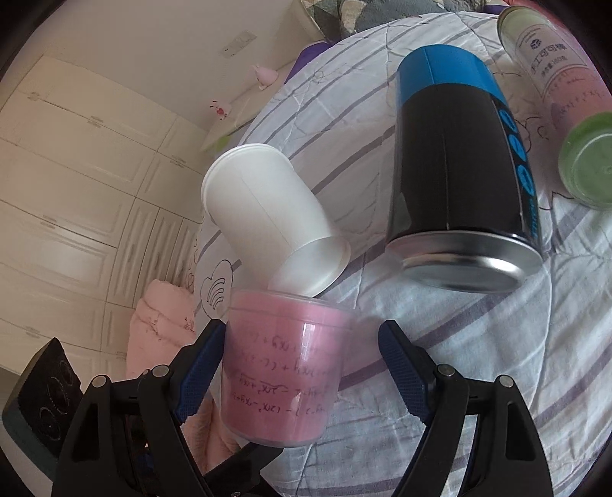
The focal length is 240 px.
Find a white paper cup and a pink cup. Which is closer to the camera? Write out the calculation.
White paper cup: at (271, 218), depth ≈ 11.4 cm
Pink cup: at (283, 342), depth ≈ 8.6 cm
Depths: 8.6 < 11.4
Answer: pink cup
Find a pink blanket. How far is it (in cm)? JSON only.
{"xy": [162, 320], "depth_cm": 87.6}
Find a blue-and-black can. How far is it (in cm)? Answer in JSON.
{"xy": [464, 223], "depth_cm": 5.2}
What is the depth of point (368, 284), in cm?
12.8
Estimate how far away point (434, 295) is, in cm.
10.2
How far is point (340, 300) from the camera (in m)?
0.136
